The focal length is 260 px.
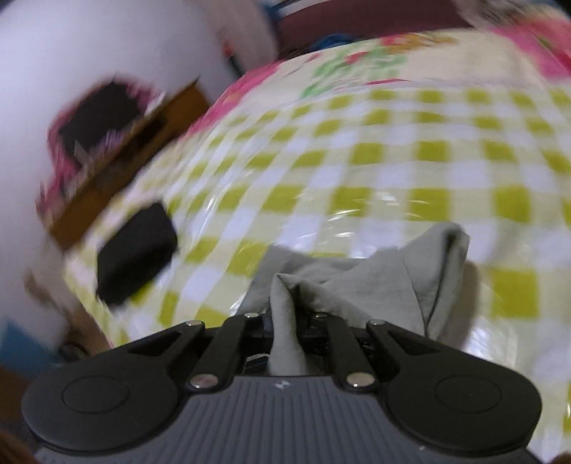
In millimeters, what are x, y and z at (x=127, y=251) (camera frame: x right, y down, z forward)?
(-294, 30, 437)

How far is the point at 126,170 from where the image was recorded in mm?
1261

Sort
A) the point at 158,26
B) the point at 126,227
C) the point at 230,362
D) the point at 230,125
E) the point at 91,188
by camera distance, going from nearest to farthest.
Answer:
the point at 230,362
the point at 126,227
the point at 230,125
the point at 91,188
the point at 158,26

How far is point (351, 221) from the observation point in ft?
1.03

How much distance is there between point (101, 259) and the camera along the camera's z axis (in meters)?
0.47

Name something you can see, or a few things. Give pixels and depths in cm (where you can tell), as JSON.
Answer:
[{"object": "bed cover", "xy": [357, 160], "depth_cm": 38.7}, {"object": "pants", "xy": [375, 281]}]

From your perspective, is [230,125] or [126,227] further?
[230,125]

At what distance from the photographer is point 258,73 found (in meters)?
1.22

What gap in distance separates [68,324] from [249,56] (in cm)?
265.4

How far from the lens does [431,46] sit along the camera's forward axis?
58.4 cm

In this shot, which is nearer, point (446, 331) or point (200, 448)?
point (200, 448)

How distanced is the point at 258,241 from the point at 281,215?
0.05 m

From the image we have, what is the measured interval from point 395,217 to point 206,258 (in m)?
0.27

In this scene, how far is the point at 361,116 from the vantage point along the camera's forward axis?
46.8 centimetres

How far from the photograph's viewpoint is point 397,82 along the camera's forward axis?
19.83 inches

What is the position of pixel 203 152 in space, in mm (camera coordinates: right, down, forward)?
(-220, -229, 680)

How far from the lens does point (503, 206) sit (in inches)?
8.52

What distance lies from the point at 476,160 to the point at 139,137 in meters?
1.68
